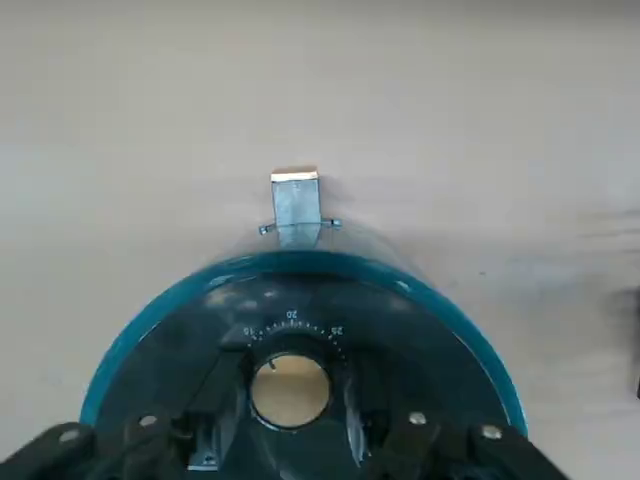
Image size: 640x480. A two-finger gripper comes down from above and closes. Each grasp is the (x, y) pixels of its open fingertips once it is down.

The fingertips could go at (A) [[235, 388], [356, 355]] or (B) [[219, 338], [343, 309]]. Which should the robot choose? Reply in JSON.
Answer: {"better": "A", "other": "slips"}

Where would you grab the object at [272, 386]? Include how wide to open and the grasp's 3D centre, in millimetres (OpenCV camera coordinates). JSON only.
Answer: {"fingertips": [[227, 361], [356, 382]], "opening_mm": 56, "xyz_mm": [-13, 55, 165]}

